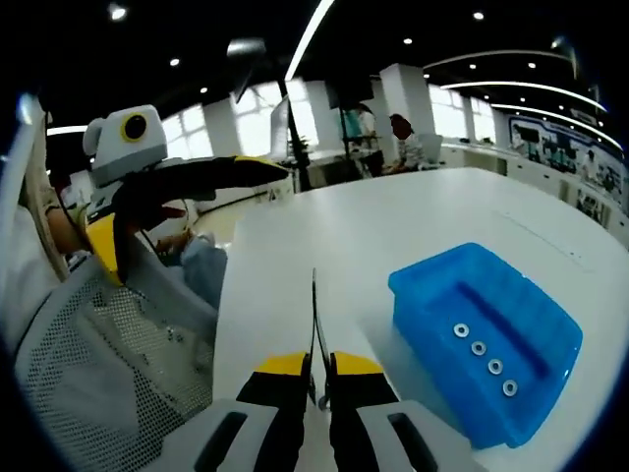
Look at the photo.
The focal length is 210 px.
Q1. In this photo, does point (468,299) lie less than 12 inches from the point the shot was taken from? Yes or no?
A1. Yes.

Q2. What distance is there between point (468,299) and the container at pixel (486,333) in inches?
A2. 2

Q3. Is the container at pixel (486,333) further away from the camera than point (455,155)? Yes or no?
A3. No.

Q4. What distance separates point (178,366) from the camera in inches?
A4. 6

